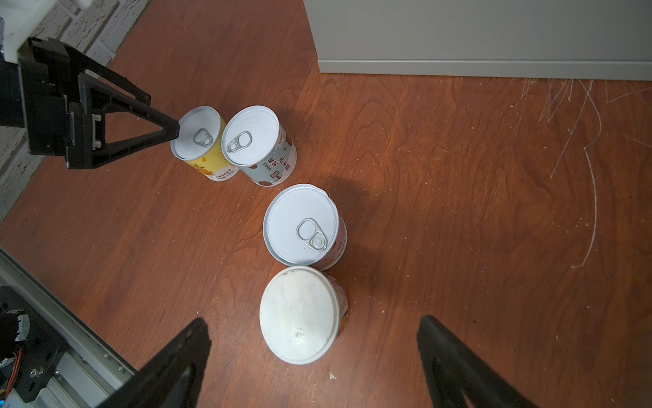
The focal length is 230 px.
Please identify which of the white-lidded can at (256, 146) and the yellow can at (195, 146) is closest to the gripper fingertips. white-lidded can
